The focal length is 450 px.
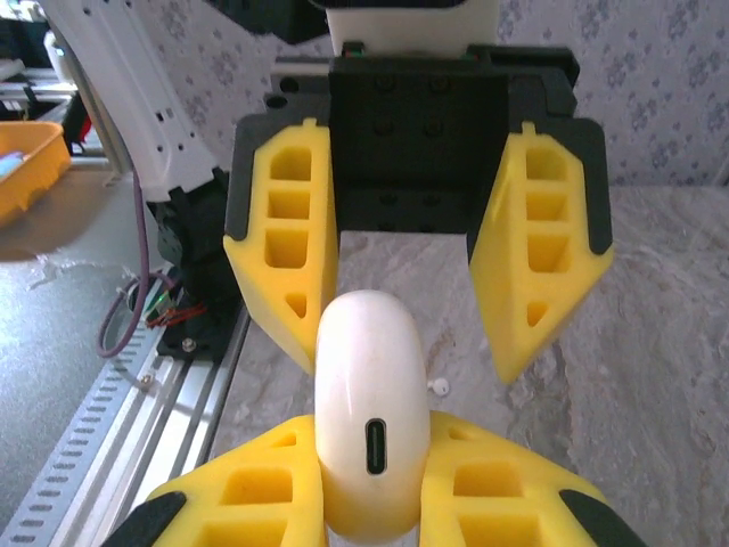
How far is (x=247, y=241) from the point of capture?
0.110 metres

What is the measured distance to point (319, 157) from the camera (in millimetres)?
117

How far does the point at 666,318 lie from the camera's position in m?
0.484

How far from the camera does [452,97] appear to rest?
0.441 ft

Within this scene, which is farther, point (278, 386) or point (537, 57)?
point (278, 386)

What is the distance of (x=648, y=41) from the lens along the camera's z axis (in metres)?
0.612

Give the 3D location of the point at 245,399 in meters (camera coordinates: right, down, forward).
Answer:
(-0.113, 0.118, 0.418)

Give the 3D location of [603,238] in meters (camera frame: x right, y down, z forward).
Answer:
(0.058, -0.009, 0.109)

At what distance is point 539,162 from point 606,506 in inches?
3.55

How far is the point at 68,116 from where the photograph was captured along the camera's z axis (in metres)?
0.787

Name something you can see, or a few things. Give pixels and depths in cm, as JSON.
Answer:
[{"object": "orange tray", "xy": [23, 165], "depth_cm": 65.3}]

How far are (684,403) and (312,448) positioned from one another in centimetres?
45.5

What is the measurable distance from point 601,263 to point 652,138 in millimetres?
749

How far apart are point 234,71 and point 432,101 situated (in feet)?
2.041

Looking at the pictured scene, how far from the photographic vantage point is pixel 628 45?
2.022ft

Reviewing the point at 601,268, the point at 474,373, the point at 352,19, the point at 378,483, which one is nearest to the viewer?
the point at 378,483

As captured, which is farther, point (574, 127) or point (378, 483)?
point (574, 127)

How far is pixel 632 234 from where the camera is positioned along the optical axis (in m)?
0.603
